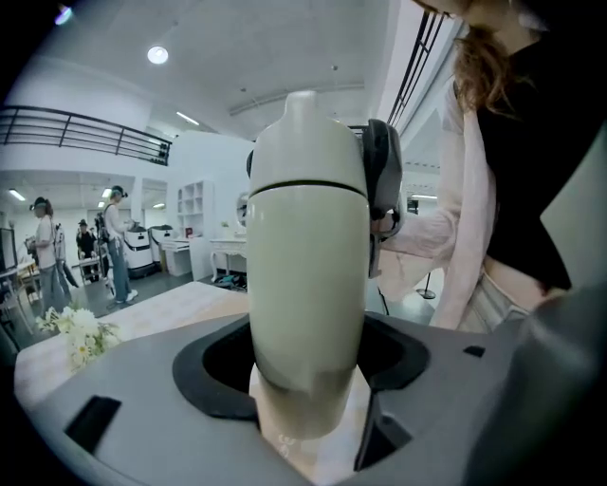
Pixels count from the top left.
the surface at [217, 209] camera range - 253.7 cm
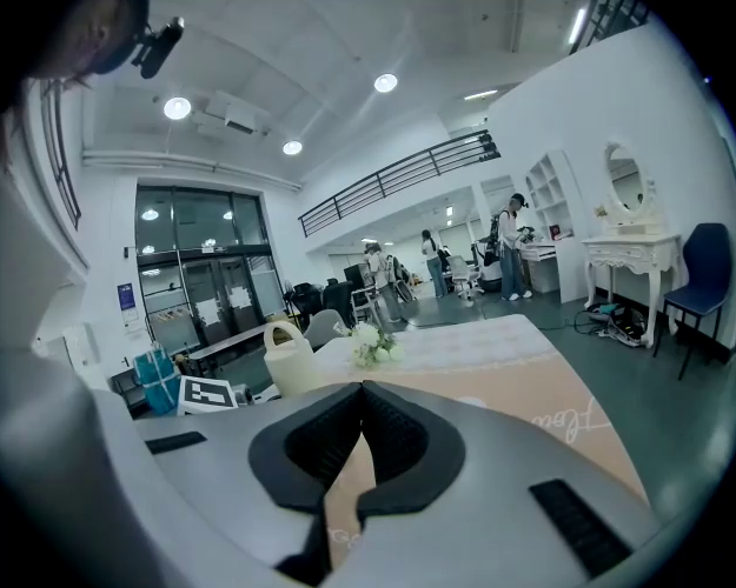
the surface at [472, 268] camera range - 328.3 cm
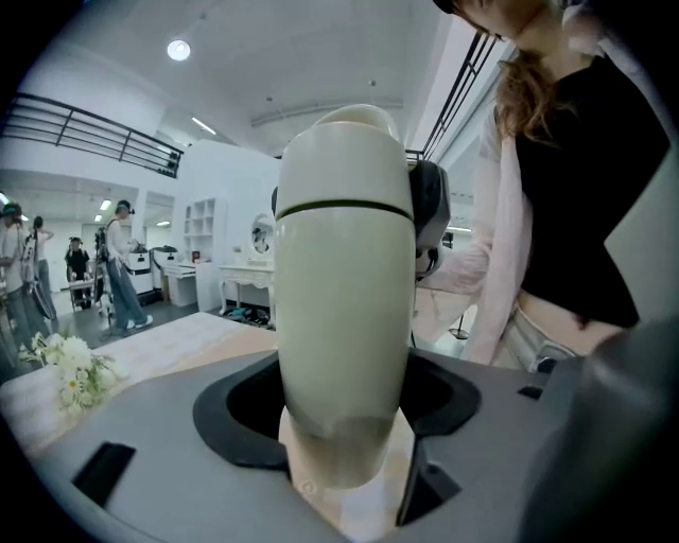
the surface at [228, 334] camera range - 38.8 cm
